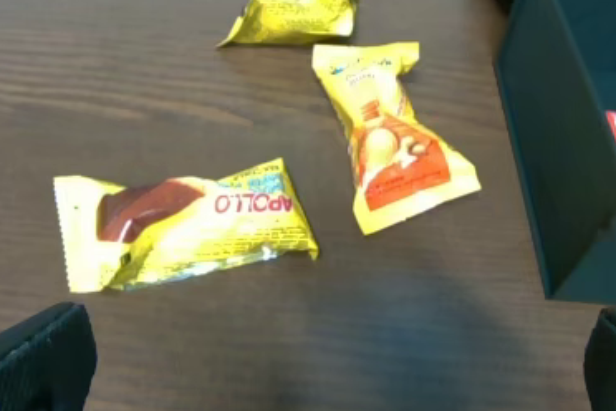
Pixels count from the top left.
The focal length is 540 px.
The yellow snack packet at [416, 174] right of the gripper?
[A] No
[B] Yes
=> B
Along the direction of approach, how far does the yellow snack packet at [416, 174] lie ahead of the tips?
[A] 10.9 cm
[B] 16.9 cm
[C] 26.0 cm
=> B
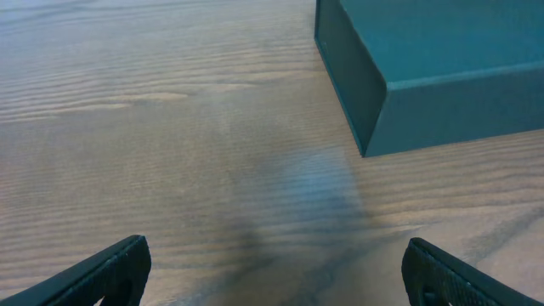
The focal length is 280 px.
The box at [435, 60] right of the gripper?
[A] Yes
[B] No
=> A
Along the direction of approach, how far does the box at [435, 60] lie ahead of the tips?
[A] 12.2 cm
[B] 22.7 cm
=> A
